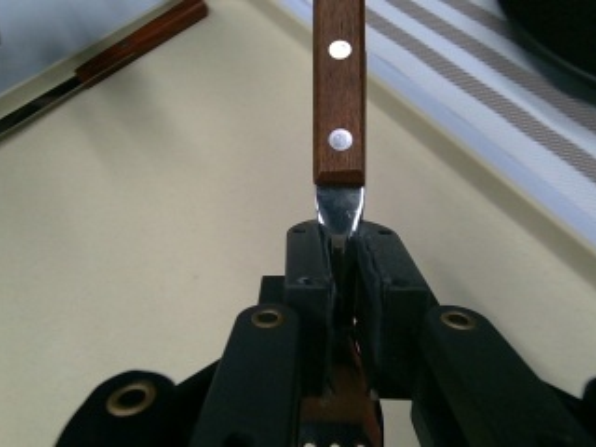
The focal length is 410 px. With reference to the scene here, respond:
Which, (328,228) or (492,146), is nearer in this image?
(328,228)

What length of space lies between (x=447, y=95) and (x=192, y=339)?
0.176 m

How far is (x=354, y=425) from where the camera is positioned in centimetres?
8.1

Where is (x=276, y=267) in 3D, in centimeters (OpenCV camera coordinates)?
(-1.0, 2.0, 18.3)

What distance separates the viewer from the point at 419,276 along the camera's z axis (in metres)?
0.075

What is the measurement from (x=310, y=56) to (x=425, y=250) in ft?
0.451

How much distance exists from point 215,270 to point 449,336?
0.455 feet

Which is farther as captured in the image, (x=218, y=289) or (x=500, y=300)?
(x=218, y=289)

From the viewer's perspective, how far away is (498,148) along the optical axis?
0.637ft

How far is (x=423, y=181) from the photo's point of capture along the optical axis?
0.189 m

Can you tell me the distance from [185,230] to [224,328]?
0.055 meters

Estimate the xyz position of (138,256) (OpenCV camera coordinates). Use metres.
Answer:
(-0.078, 0.016, 0.198)

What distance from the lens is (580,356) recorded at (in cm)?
14.6

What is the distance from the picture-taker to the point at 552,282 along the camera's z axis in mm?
159

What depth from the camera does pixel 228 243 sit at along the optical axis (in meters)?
0.193

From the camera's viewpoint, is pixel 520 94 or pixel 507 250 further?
pixel 520 94

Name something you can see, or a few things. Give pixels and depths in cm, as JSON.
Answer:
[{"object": "fork", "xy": [338, 92], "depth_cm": 8.0}]

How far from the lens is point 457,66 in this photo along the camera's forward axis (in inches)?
8.73
